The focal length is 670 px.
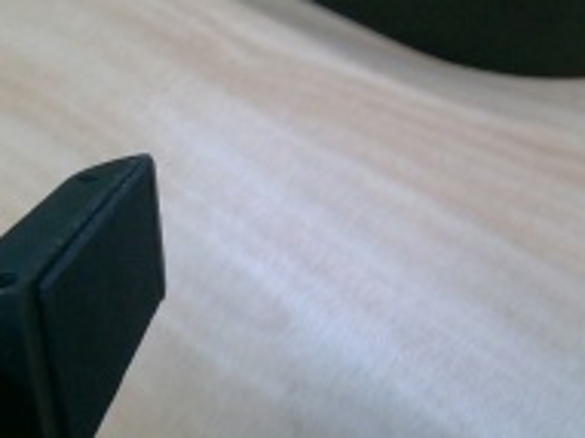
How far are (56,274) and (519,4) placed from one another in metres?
0.145

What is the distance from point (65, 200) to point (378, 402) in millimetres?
76

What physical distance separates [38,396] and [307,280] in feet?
0.279

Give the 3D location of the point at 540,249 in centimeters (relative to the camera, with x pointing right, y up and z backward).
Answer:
(5.9, -0.7, -15.5)

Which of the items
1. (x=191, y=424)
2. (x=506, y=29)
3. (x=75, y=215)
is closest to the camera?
(x=75, y=215)

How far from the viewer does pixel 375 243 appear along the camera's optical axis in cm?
15.6

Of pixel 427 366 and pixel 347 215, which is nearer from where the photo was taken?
pixel 427 366

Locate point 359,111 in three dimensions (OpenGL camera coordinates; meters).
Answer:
(0.019, 0.029, -0.180)

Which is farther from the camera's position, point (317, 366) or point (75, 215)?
point (317, 366)

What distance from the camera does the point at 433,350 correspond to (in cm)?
14.0

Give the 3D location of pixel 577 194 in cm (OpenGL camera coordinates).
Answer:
(7.3, 0.6, -16.4)

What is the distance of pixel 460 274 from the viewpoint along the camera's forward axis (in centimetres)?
15.1

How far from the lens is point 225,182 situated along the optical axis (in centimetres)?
16.5

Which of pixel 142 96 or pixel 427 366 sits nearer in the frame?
pixel 427 366

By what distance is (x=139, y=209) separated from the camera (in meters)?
0.094

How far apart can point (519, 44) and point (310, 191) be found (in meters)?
0.075

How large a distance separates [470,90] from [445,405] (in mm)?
93

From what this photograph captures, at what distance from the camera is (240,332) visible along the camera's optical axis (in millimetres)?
142

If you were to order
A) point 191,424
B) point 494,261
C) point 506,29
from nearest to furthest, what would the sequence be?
point 191,424
point 494,261
point 506,29

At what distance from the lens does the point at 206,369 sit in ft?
0.451

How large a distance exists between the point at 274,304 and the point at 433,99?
0.078m

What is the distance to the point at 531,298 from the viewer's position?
14.7cm

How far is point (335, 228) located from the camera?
0.517 ft
